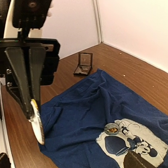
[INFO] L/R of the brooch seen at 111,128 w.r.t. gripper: right
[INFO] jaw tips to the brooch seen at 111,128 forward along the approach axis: 0.216 m
